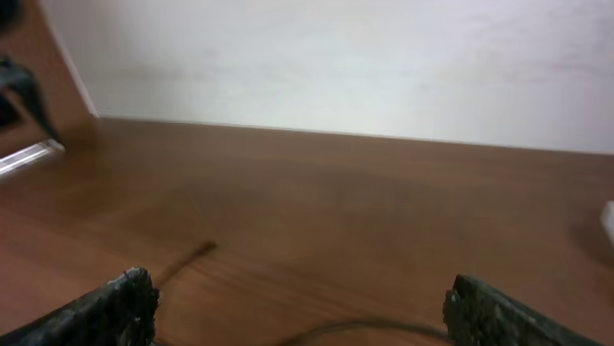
The distance from the camera to the spot at (175, 178) is 562 millimetres.
The spot at (247, 210) appears at a camera distance of 448 millimetres.
The estimated distance from the spot at (566, 248) to the spot at (156, 199) is 546 millimetres.
